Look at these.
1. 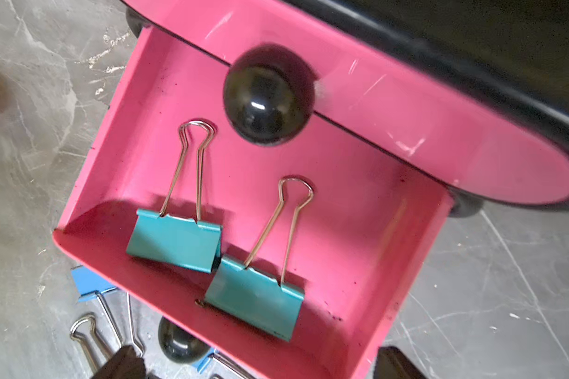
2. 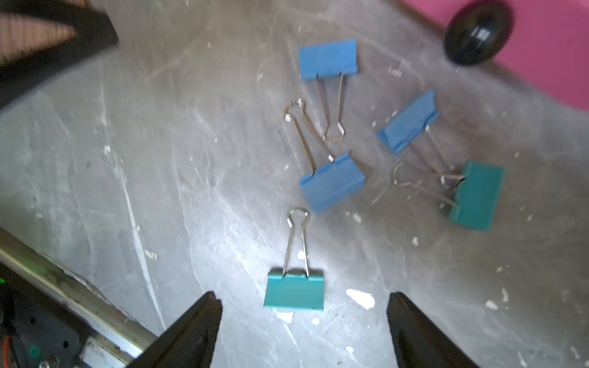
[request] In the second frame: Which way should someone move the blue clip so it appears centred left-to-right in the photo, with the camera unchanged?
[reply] left
